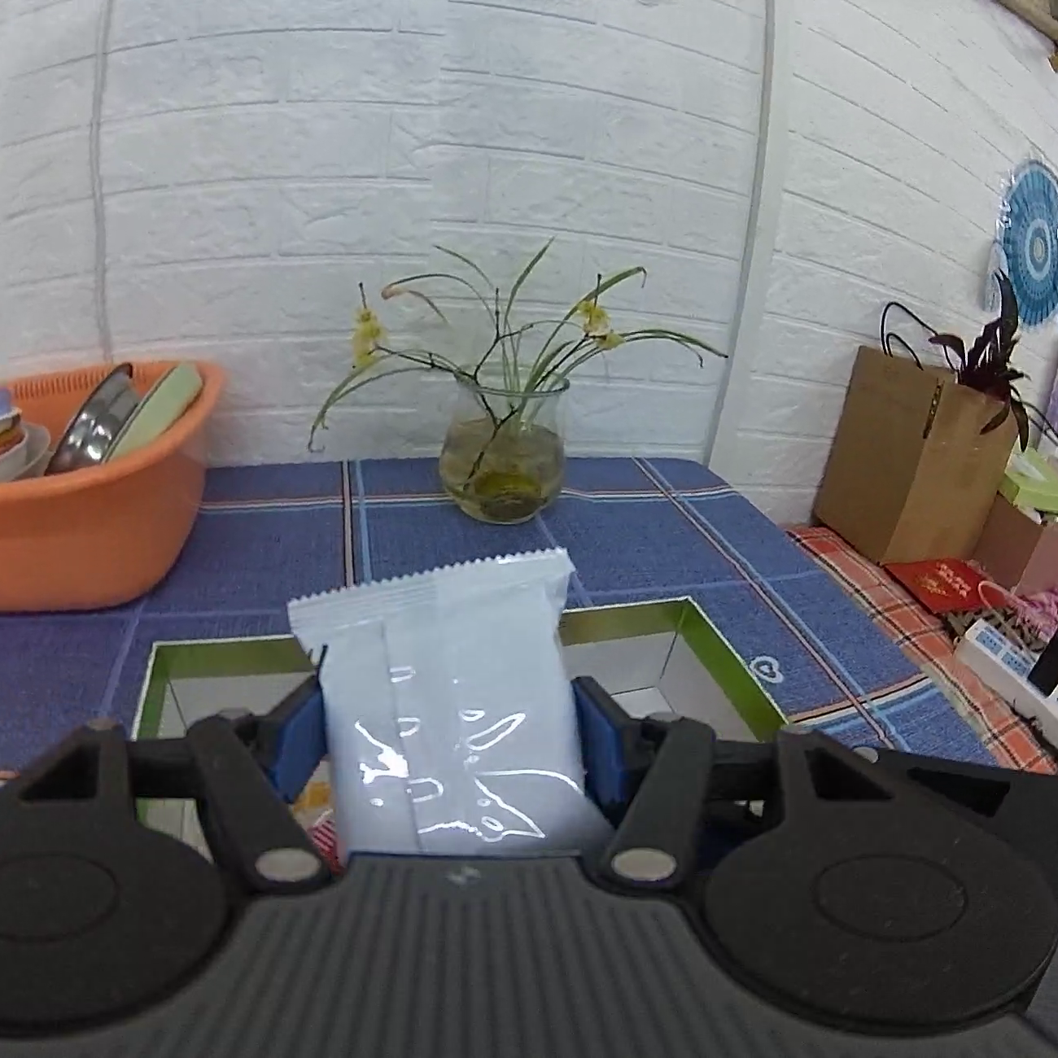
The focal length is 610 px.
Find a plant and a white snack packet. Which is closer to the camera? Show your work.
Plant: pixel (504, 465), depth ≈ 50.5 cm
White snack packet: pixel (451, 701), depth ≈ 13.0 cm
Comparison: 13.0 < 50.5
Closer to the camera: white snack packet
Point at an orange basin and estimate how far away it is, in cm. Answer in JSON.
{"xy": [36, 522], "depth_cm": 30.6}
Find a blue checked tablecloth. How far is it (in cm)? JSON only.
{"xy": [654, 530], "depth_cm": 53.9}
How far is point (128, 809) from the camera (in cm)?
6.6
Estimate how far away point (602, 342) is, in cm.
47.5
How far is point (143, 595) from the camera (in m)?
0.398
